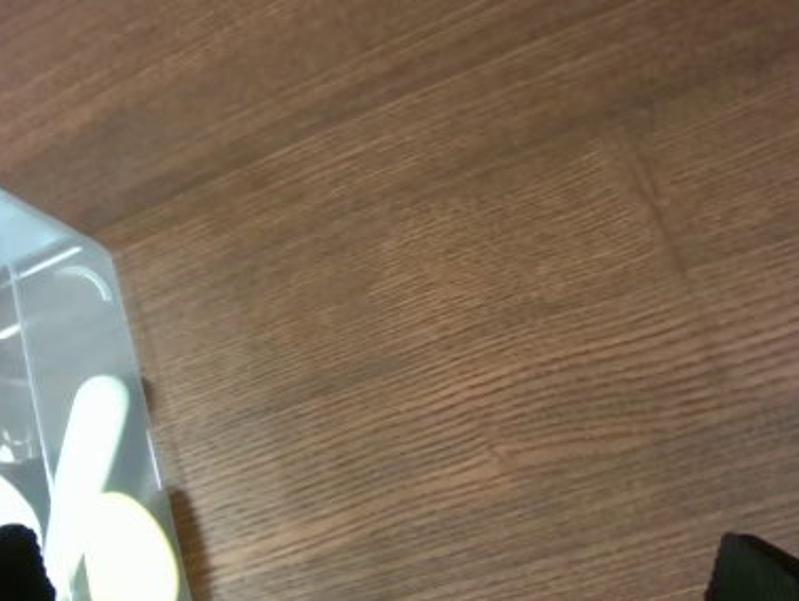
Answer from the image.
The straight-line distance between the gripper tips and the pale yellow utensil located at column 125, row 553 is 17.2 cm.
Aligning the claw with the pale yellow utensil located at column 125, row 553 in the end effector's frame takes 8.7 cm left and 10.3 cm down.
